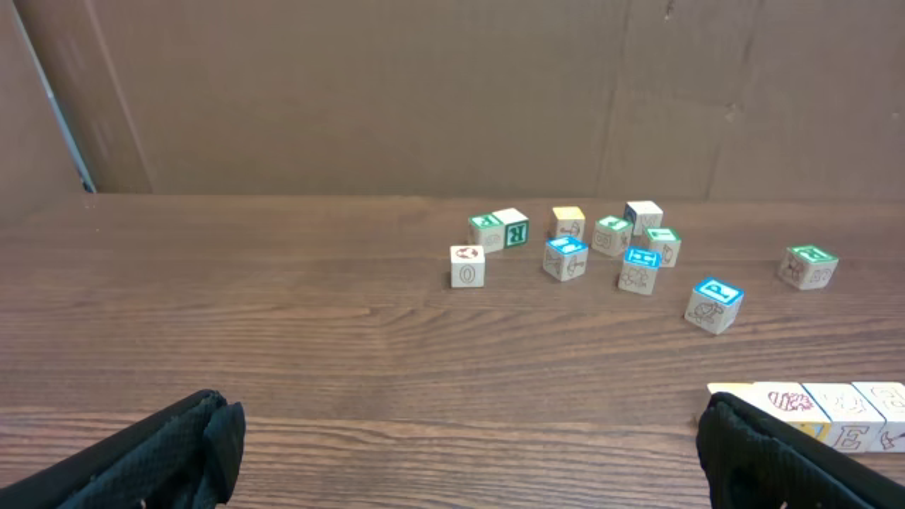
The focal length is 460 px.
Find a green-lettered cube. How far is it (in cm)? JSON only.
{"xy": [809, 263], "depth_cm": 41.3}
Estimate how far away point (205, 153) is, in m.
0.627
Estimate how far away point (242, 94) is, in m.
0.582
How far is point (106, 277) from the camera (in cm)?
45.1
